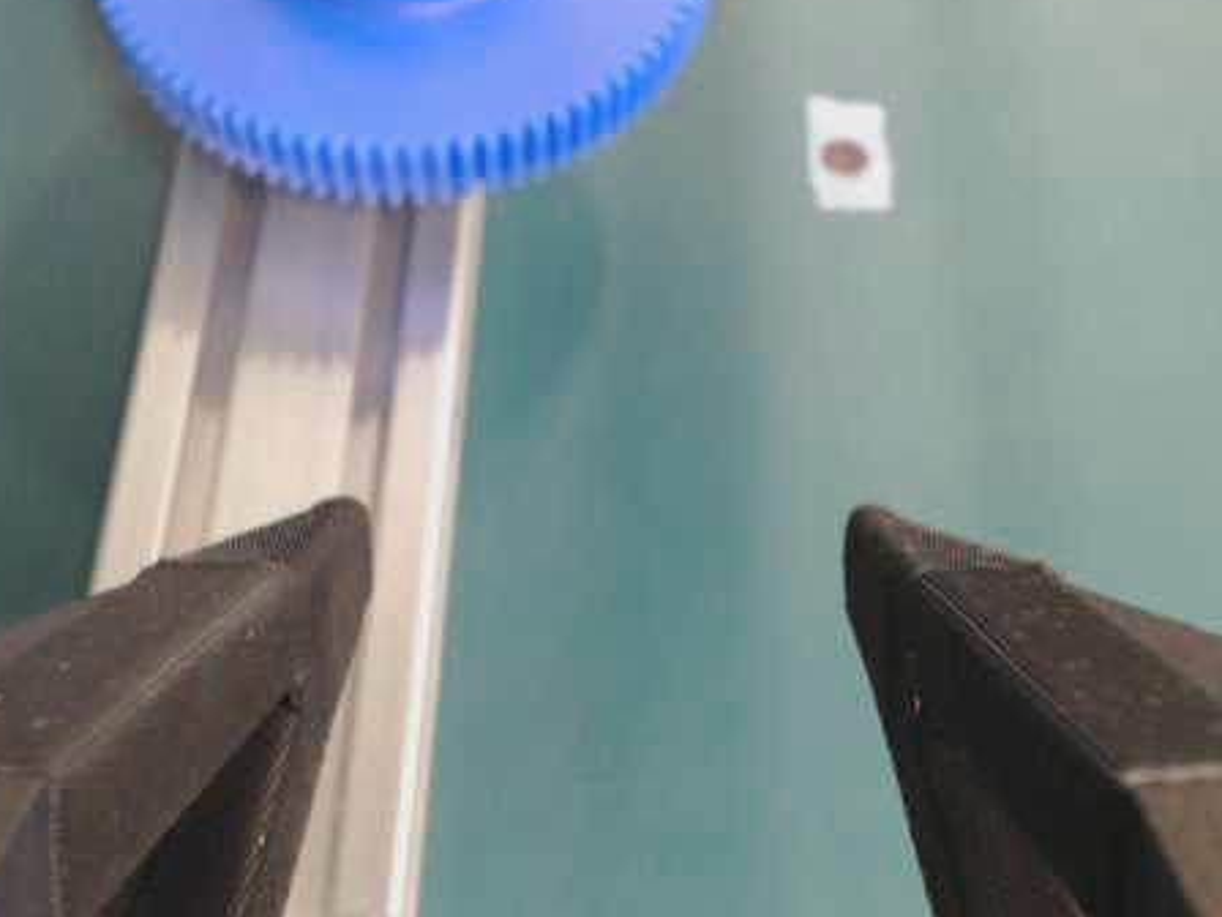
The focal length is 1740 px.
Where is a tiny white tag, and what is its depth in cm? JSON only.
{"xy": [846, 129], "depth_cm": 40.6}
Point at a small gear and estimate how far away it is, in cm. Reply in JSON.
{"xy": [385, 17], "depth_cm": 32.7}
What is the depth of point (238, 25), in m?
0.326
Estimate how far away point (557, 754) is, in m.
0.326
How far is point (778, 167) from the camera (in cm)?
39.9
